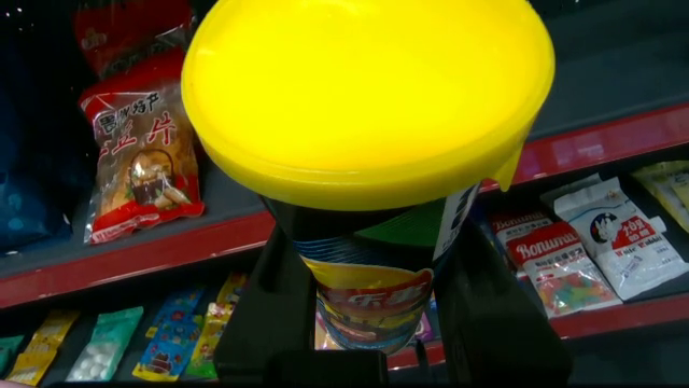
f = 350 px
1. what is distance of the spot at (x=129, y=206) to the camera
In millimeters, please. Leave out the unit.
462
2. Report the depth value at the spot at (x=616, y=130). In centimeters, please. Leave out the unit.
34.8
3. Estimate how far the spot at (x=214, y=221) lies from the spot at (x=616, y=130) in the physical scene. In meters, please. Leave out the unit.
0.448
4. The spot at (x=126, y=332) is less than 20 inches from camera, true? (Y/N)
N
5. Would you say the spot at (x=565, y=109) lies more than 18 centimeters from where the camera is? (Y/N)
Y
